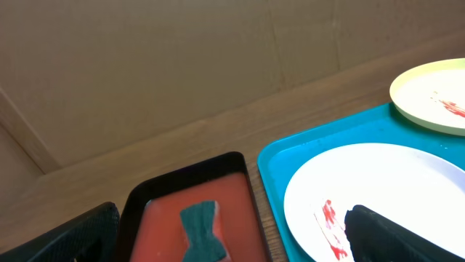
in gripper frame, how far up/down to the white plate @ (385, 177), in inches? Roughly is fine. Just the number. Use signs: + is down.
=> +4
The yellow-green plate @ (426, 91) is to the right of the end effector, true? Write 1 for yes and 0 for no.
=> 1
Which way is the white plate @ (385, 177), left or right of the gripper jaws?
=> right
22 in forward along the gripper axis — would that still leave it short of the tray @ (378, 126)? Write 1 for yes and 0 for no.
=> 0
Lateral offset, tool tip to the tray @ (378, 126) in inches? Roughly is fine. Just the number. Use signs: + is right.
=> +9
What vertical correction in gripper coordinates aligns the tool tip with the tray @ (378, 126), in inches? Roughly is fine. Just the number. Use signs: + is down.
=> +3
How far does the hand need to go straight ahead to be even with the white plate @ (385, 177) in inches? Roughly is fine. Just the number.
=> 6
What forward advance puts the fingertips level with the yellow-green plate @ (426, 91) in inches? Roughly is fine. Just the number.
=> 12
